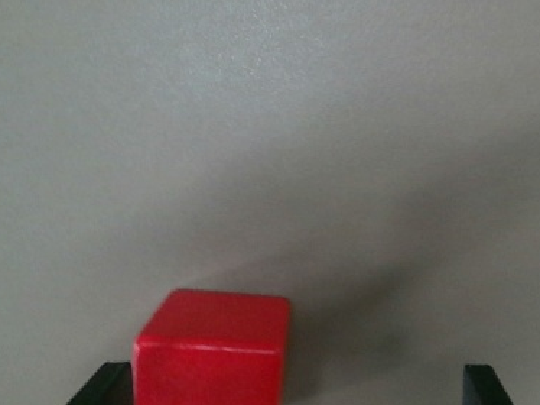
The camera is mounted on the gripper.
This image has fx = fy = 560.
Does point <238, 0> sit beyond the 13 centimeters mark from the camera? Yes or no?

yes

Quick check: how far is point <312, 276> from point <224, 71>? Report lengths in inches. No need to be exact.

around 3 inches

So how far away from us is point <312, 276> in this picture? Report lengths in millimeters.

around 225 millimeters

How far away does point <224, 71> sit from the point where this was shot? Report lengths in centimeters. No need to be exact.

around 21 centimeters

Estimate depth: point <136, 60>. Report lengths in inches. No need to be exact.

around 8 inches

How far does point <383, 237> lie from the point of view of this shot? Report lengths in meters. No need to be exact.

around 0.22 meters

